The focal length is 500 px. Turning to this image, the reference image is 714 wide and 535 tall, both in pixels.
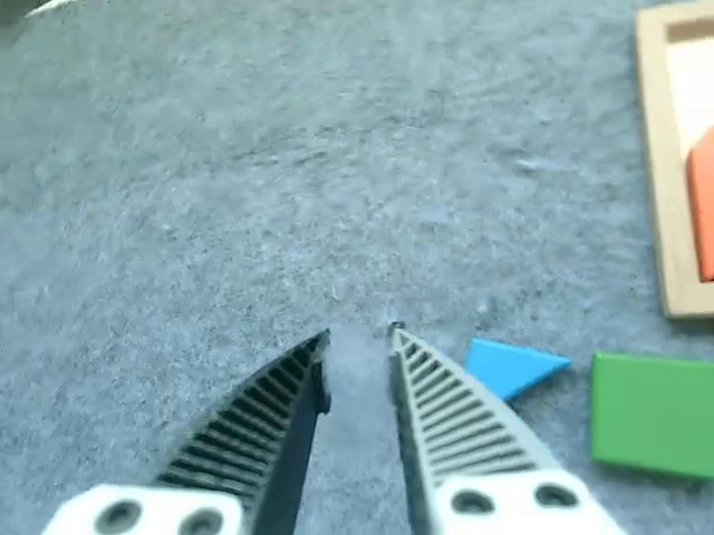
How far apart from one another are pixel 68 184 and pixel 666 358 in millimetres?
320

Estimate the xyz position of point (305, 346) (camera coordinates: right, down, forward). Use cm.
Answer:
(-1.3, 1.9, 12.6)

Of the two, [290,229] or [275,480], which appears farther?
[290,229]

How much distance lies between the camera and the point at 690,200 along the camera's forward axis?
0.563 feet

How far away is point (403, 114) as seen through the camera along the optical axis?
0.231 m

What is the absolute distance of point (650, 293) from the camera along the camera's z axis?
0.569 feet

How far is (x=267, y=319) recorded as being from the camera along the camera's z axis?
22.8cm

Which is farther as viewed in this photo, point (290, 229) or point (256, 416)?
point (290, 229)

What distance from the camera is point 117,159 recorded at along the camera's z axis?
0.296 meters

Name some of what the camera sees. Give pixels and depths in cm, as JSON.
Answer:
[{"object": "green square", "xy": [653, 412], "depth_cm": 15.6}, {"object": "light blue triangle", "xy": [515, 366], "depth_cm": 17.4}]

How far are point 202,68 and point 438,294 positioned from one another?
0.645ft

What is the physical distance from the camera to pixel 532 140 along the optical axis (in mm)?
204

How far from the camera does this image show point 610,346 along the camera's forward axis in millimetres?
174

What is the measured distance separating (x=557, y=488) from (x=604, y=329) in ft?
0.378

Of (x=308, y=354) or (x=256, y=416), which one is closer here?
(x=256, y=416)

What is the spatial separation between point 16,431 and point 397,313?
21.6cm

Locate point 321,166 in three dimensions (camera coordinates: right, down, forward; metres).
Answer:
(-0.016, -0.049, 0.240)

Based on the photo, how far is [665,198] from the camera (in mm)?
172
